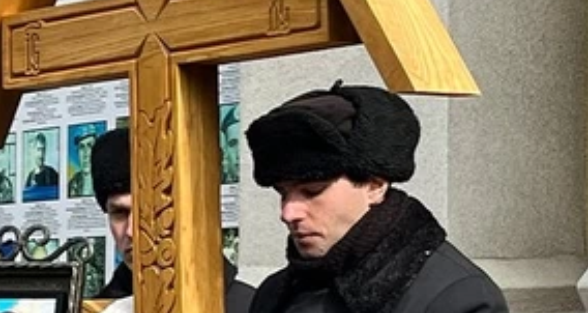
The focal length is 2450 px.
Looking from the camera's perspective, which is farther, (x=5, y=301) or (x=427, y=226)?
(x=5, y=301)

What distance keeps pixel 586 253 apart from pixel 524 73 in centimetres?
52

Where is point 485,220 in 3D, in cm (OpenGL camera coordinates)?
(49, -17, -635)

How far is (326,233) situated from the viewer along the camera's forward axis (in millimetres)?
3764

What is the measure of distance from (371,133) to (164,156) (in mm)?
314

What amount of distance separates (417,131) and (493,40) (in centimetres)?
268

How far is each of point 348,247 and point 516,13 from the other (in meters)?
2.79

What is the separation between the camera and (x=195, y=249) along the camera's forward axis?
362 cm

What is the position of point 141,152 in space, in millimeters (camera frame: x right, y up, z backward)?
(-229, 6, -3694)

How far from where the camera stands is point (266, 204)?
22.0ft

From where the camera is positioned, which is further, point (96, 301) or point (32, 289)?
point (32, 289)

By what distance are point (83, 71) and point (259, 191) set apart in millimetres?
2866

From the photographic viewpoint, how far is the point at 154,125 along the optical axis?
3.68 meters

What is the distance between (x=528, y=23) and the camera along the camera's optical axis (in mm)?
6475

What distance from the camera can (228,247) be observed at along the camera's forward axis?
6.85m

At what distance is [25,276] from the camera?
19.3 ft

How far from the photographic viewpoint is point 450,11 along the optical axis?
20.7ft

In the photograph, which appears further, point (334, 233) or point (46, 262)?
point (46, 262)

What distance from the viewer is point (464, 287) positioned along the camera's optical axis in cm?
375

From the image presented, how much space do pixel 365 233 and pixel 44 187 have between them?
13.9 feet

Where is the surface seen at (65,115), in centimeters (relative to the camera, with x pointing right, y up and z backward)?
(-73, 13, -780)
